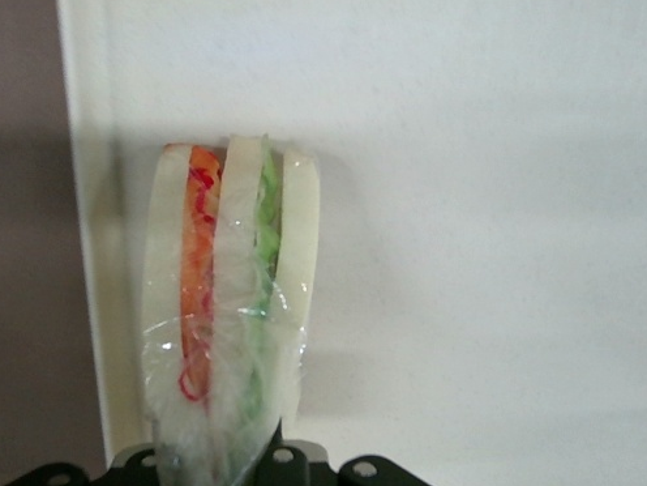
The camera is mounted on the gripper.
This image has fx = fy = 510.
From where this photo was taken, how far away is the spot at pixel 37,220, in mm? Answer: 182
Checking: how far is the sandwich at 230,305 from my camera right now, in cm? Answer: 13.8
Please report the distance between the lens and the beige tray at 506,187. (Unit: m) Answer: 0.191
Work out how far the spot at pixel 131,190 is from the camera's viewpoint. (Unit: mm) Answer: 181
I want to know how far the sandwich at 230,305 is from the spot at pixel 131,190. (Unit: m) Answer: 0.071
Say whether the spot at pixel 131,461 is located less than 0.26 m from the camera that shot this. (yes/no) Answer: yes
